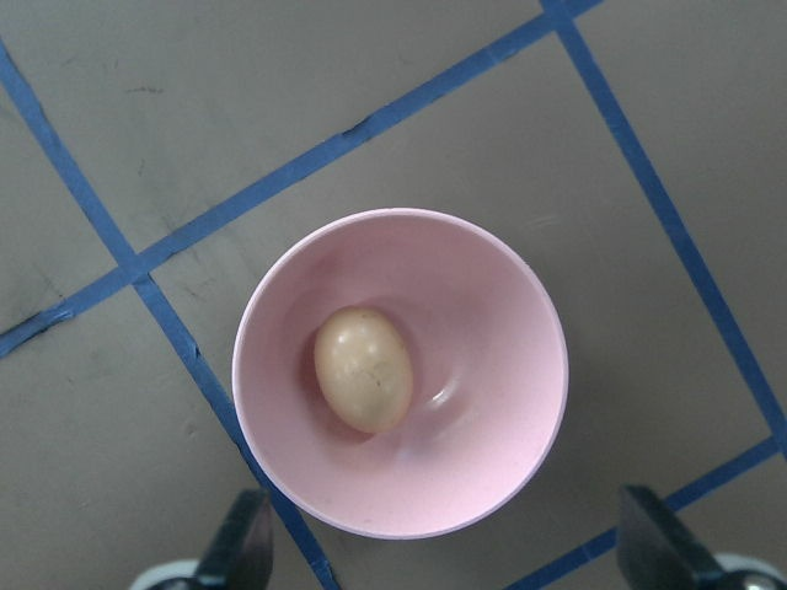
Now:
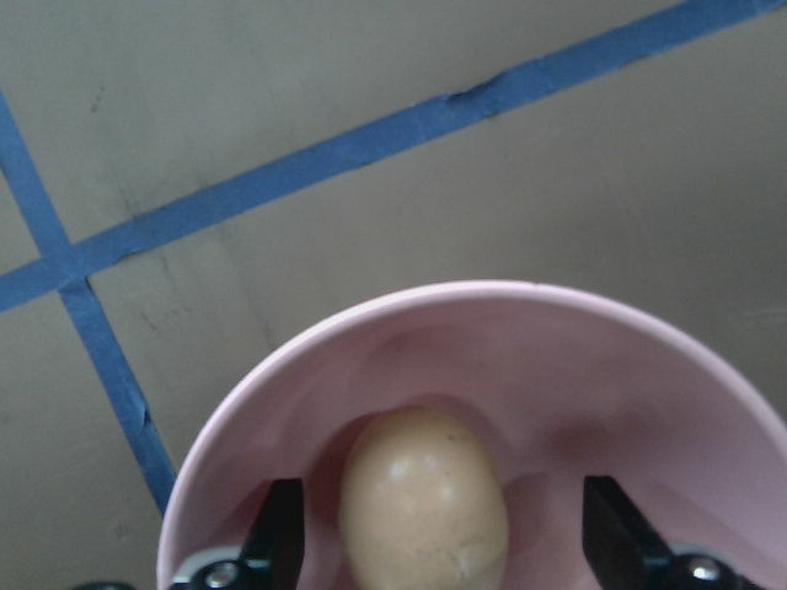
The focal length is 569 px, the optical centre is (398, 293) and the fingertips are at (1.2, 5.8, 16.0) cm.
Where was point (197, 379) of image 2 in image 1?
[225, 321]
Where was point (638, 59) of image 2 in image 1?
[440, 97]
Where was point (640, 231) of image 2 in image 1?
[462, 188]
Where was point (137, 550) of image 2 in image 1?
[202, 439]
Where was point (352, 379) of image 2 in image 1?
[310, 295]
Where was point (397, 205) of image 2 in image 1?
[325, 198]
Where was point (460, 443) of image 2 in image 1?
[371, 318]
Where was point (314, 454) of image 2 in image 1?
[298, 351]
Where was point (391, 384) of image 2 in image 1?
[333, 300]
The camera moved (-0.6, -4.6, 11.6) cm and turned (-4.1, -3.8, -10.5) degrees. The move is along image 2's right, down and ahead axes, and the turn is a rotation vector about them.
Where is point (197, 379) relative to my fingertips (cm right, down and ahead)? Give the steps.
Match in image 1: (225, 321)
Lens distortion: small
With the camera's turn undone = (225, 321) rotated by (4.1, 3.8, 10.5) degrees = (267, 252)
Disparity in y = 252 − 379 = -127 px
Pixels from centre = 252 − 293 = -41 px
Depth = (focal length × move down − pixels from centre × move ahead) / disparity = (569 × (-4.6) − (-41) × 11.6) / (-127) = (-2617.4 − (-475.6)) / (-127) = -2141.8 / (-127) = 16.9 cm
Right of the camera = (x − centre x) × depth / focal length = (197 − 398) × 16.9 / 569 = -6.0 cm
Down from the camera = (y − centre y) × depth / focal length = (379 − 293) × 16.9 / 569 = 2.6 cm
From the fingertips = (right, down, depth) − fingertips = (-6.0, 2.6, 16.9) − (1.2, 5.8, 16.0) = (-7.2, -3.2, 0.9) cm
If I closed now, would that point be between the fingertips? no
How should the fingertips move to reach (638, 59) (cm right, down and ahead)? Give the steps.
Match in image 1: (440, 97)
Lens distortion: small
With the camera's turn undone = (440, 97) rotated by (4.1, 3.8, 10.5) degrees = (520, 63)
Disparity in x = 520 − 638 = -118 px
Pixels from centre = 520 − 398 = 122 px
Depth = (focal length × move right − pixels from centre × move ahead) / disparity = (569 × (-0.6) − 122 × 11.6) / (-118) = (-341.4 − 1415.2) / (-118) = -1756.6 / (-118) = 14.9 cm
Right of the camera = (x − centre x) × depth / focal length = (638 − 398) × 14.9 / 569 = 6.3 cm
Down from the camera = (y − centre y) × depth / focal length = (59 − 293) × 14.9 / 569 = -6.1 cm
From the fingertips = (right, down, depth) − fingertips = (6.3, -6.1, 14.9) − (1.2, 5.8, 16.0) = (5.1, -11.9, -1.1) cm
If I closed now, would that point be between the fingertips? no
